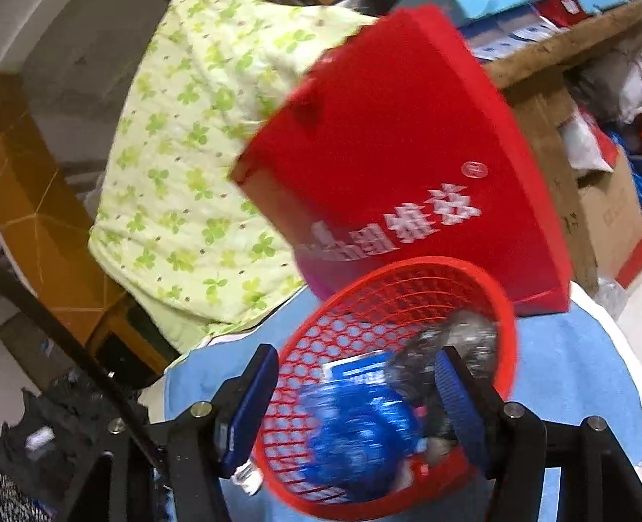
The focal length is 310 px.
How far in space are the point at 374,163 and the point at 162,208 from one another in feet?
3.747

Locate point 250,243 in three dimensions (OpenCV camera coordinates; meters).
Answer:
(-0.261, -0.065, 1.109)

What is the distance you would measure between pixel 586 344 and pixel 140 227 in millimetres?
1413

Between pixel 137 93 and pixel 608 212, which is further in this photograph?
pixel 137 93

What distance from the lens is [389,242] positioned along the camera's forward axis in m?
0.281

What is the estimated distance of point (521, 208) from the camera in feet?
0.660

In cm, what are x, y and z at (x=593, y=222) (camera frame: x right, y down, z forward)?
(60.5, -9.3, 47.3)

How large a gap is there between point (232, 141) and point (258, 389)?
112.0 cm

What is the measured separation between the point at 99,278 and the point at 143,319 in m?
0.287

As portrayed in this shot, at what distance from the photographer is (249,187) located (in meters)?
0.334

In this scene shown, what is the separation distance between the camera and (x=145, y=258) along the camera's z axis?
1.152m

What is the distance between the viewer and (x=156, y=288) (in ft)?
3.663

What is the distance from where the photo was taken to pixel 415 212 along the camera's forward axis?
0.806 ft

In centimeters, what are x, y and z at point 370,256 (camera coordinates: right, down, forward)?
(5.0, -0.4, 30.9)

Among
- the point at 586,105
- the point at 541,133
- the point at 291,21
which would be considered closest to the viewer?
the point at 541,133

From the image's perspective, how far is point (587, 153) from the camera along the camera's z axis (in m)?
0.413

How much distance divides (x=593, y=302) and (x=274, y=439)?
380mm

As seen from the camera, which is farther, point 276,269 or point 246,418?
point 276,269

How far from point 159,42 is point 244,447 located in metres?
1.516

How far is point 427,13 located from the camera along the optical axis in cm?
15.9

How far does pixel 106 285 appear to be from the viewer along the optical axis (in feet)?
3.717

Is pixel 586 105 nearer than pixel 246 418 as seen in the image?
No

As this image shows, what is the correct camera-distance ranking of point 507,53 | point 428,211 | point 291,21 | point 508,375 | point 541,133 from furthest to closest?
1. point 291,21
2. point 541,133
3. point 507,53
4. point 428,211
5. point 508,375
